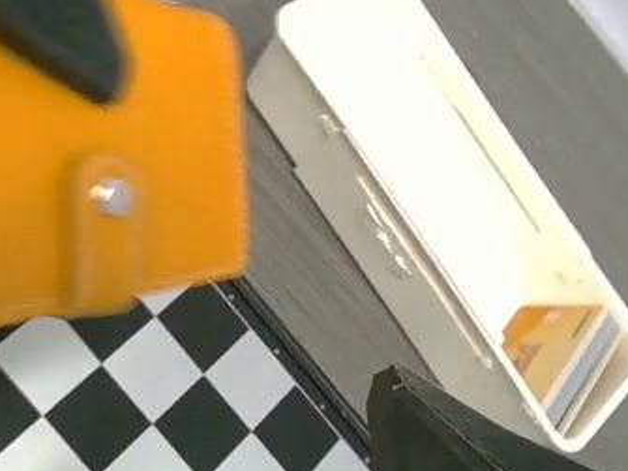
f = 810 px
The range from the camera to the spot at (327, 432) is 40.2cm.
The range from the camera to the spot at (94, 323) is 35.7cm.
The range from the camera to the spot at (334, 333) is 44.8cm.
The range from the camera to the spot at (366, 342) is 45.7cm.
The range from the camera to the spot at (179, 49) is 21.6cm.
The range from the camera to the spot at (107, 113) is 19.4cm.
